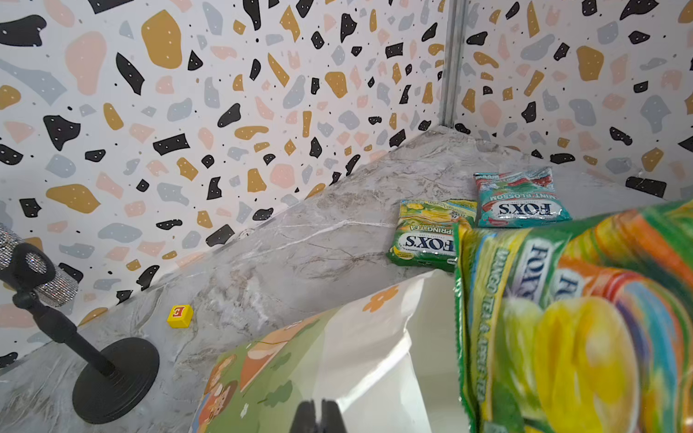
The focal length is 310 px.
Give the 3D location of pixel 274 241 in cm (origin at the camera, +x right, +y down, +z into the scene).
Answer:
(-14.3, 4.8, 59.3)

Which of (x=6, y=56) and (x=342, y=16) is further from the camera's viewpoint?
(x=342, y=16)

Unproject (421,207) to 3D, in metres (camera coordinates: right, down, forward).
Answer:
(0.133, -0.012, 0.579)

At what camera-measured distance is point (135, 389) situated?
0.378 metres

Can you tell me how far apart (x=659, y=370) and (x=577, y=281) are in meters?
0.034

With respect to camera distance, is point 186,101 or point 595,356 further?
point 186,101

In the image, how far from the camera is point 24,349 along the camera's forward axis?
0.461 metres

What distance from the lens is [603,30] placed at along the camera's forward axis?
610 millimetres

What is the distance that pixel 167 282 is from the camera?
542 mm

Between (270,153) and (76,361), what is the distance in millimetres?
463

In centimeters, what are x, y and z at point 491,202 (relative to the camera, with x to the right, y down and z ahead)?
(24.8, -1.8, 56.0)

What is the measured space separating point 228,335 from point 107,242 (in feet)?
0.862

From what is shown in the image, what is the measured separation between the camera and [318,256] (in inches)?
21.59

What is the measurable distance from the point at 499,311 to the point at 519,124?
2.461 feet

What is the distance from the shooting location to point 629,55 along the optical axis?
595 millimetres

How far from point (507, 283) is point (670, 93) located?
661 mm

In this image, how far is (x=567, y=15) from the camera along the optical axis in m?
0.638

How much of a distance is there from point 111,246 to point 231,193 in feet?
0.726

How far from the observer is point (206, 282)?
52.7cm

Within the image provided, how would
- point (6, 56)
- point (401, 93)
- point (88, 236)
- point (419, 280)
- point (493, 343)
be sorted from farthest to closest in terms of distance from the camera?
1. point (401, 93)
2. point (88, 236)
3. point (6, 56)
4. point (419, 280)
5. point (493, 343)

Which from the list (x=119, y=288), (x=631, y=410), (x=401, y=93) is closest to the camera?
(x=631, y=410)

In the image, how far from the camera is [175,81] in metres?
0.472
